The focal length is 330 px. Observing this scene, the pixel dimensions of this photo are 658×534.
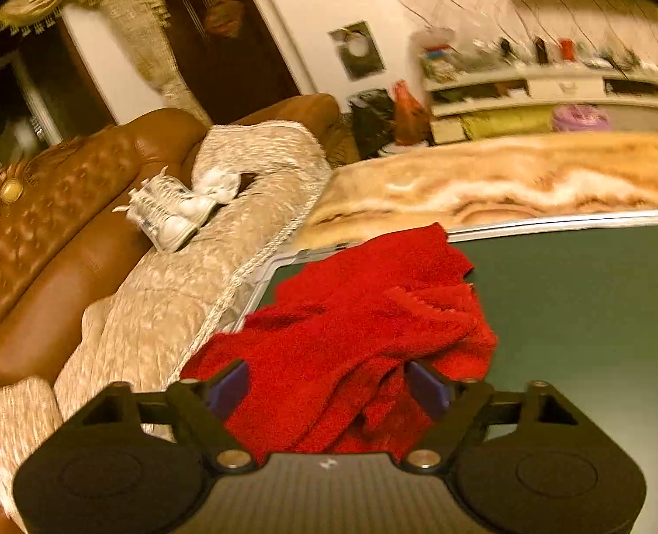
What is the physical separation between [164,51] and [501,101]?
231.9 cm

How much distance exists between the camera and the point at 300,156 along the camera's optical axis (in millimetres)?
1049

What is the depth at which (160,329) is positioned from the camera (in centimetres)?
62.0

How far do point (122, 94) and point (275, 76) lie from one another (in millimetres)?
1132

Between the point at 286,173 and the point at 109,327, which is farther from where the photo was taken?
the point at 286,173

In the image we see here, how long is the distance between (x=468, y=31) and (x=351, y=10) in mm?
702

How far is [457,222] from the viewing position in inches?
14.25

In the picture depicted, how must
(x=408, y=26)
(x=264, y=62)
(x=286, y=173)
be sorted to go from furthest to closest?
1. (x=264, y=62)
2. (x=408, y=26)
3. (x=286, y=173)

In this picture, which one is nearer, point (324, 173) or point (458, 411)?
point (458, 411)

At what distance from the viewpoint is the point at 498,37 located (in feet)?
4.32

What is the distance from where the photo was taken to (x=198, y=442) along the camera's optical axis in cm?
6.2

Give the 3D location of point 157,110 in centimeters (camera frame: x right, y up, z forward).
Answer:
(-89.9, 83.3, 139.0)

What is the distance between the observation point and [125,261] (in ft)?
3.30

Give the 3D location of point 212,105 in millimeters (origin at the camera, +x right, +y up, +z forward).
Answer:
(-950, 1327, 2299)

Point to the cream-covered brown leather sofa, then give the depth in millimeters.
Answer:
(64,253), 895 millimeters

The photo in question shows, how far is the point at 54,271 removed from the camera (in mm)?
840

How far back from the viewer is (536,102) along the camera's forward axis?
125.6 centimetres

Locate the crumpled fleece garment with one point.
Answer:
(348,332)

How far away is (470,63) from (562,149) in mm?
1372
